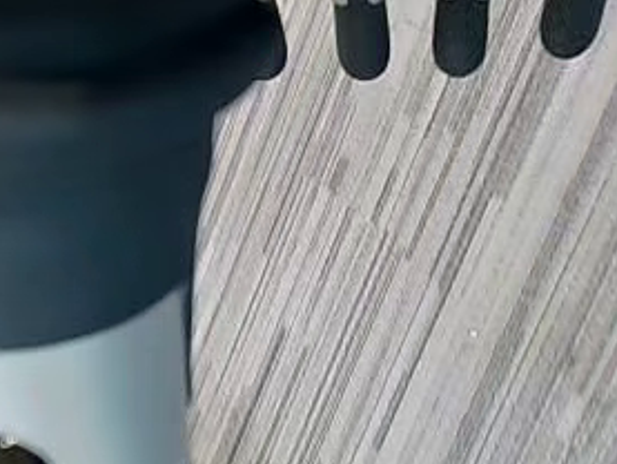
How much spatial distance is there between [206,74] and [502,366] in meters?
0.775

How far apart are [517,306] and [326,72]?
1.659 feet

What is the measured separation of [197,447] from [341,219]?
44.5cm

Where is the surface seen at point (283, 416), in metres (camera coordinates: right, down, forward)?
(-0.033, 0.261, 1.020)

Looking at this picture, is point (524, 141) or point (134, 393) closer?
point (134, 393)

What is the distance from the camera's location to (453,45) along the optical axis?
0.165 meters

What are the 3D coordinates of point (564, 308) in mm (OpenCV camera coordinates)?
(273, 80, 745)

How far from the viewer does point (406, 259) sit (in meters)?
0.915

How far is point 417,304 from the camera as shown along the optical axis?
0.886 metres

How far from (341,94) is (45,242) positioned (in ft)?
3.380

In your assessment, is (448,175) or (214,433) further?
(214,433)

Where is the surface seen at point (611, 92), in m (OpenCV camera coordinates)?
(0.329, -0.152, 0.750)

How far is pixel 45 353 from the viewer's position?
0.071 m

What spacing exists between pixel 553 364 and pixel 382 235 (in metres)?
0.296

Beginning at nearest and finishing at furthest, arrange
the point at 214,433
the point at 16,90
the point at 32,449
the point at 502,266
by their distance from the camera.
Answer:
the point at 16,90 < the point at 32,449 < the point at 502,266 < the point at 214,433

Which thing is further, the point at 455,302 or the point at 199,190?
the point at 455,302

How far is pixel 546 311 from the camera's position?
0.760 m

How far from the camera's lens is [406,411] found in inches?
34.28

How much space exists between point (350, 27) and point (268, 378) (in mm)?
942

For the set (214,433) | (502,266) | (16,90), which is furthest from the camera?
(214,433)

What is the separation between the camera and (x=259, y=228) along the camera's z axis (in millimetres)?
1145

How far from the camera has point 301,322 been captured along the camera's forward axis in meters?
1.030

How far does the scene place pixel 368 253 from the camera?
96.4 centimetres
